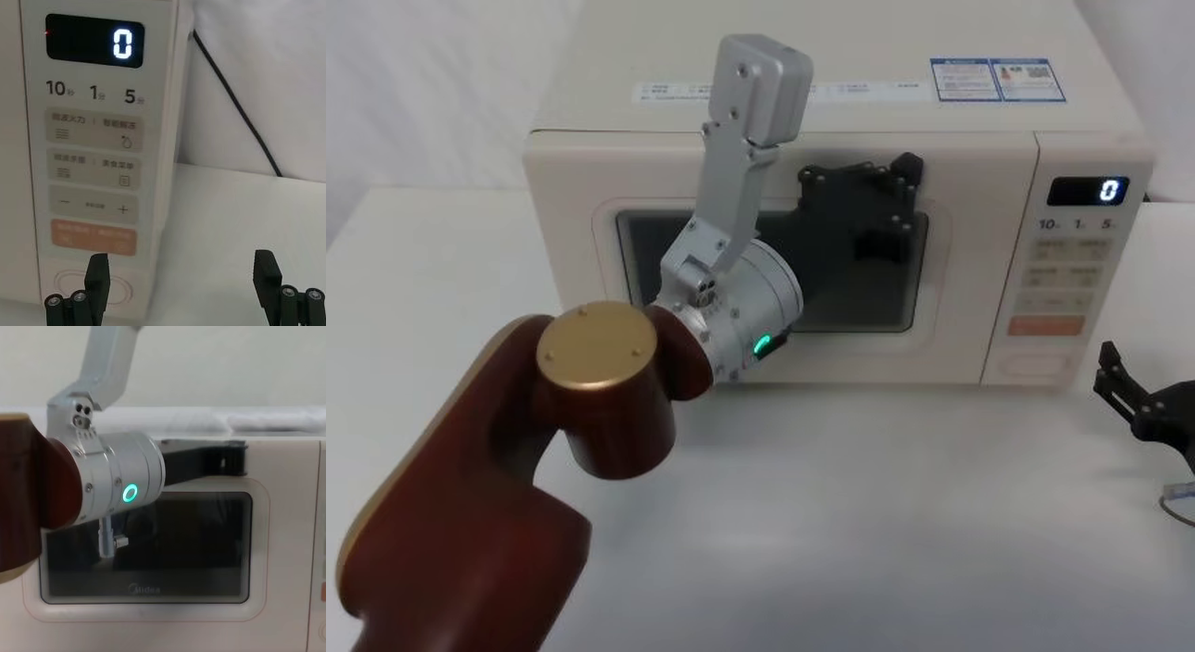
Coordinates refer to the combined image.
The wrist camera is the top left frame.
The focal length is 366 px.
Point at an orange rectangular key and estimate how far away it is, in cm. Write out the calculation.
Pixel: (93, 238)
Endpoints: (50, 231), (136, 243)
Apparent size = sqrt((136 - 50)**2 + (243 - 231)**2) = 87 px
True size ~ 5.8 cm
Depth = focal length * true size / apparent size = 366 * 5.8 / 87 = 24.4 cm
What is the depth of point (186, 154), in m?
0.543
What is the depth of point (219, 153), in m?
0.534
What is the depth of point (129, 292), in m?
0.264
